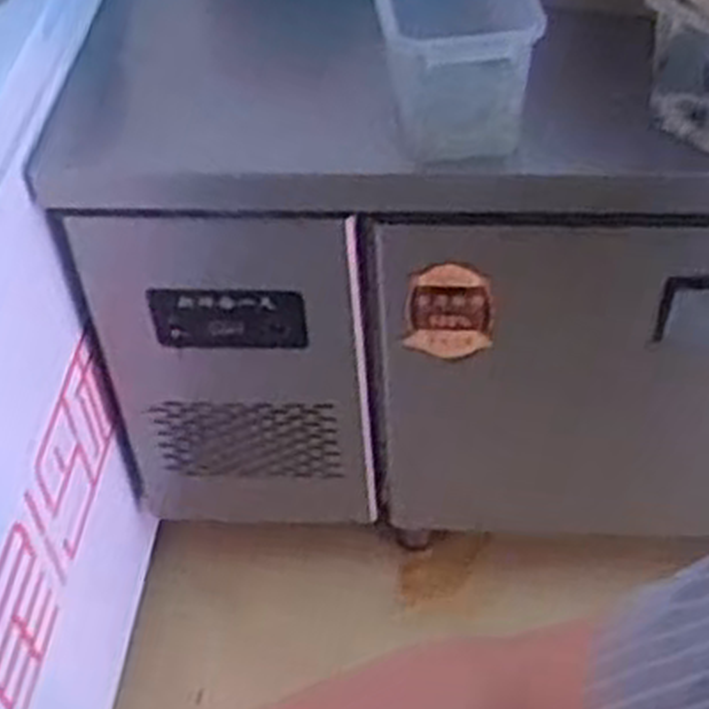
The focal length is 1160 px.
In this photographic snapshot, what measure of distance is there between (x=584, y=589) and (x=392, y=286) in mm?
546

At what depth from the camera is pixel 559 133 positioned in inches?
42.45

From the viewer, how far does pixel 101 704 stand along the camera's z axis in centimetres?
144.5

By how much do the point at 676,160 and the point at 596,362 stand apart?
10.25 inches

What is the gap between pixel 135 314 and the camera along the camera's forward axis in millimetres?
1309

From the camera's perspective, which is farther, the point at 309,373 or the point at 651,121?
the point at 309,373

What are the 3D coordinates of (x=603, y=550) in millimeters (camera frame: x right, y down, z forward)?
(328, 259, 1502)

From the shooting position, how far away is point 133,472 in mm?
1468

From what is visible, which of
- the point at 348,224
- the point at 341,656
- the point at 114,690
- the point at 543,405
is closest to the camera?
the point at 348,224

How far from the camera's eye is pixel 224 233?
3.931 feet

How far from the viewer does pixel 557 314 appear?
1194 millimetres

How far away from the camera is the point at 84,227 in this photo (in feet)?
4.018

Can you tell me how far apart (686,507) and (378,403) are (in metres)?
0.383

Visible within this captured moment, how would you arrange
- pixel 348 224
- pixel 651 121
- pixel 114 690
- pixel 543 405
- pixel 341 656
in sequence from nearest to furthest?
pixel 651 121
pixel 348 224
pixel 543 405
pixel 114 690
pixel 341 656

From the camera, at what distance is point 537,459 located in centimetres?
134.3

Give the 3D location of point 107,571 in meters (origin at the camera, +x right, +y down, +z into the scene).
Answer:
(-0.314, 0.277, 1.475)

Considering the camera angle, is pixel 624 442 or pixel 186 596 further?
pixel 186 596

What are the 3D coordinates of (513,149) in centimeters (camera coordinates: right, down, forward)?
(14.9, -19.1, 109.4)

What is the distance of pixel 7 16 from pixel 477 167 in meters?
0.523

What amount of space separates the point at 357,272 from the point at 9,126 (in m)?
0.457

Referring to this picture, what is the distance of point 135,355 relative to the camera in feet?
4.454

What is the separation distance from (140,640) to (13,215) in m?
0.608
